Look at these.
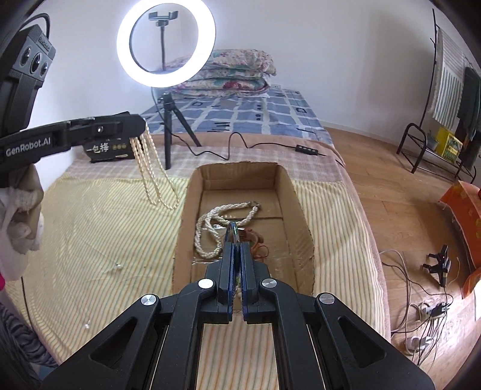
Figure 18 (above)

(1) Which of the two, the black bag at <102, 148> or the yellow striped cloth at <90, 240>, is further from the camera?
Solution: The black bag is farther.
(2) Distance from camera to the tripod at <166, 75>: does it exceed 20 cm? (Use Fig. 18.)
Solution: yes
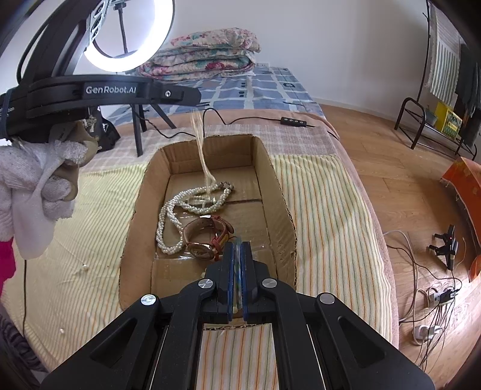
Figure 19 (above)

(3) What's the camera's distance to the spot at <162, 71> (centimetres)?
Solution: Looks like 86.5 cm.
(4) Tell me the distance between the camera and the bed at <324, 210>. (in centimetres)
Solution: Roughly 25.6 cm.
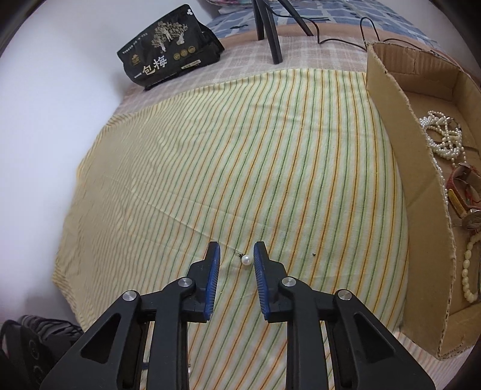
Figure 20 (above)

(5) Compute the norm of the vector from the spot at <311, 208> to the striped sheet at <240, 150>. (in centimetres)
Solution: I get 9.2 cm.
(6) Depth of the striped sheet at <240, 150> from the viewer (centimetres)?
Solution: I'd say 18.2 cm.
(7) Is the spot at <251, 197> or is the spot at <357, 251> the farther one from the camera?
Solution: My answer is the spot at <251, 197>.
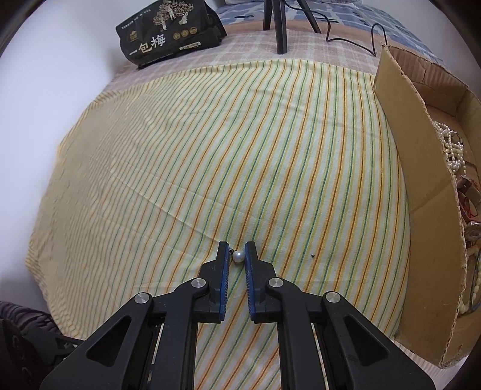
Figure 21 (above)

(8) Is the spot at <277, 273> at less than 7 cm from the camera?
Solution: no
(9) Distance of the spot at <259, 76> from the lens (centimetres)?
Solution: 18.4 cm, roughly.
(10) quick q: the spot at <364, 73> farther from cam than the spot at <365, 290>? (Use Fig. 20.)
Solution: yes
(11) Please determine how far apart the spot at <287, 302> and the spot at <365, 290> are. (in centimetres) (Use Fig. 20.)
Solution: It comes to 7.8 cm.
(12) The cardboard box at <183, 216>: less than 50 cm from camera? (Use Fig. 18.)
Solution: yes
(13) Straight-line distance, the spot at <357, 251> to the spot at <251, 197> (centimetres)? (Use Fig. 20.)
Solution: roughly 9.8 cm
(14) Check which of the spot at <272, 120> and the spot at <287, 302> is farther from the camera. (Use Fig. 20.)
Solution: the spot at <272, 120>
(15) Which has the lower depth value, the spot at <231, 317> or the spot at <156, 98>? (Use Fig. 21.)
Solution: Going with the spot at <231, 317>.
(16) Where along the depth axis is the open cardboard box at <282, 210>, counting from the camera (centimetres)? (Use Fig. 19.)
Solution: About 19.8 cm.
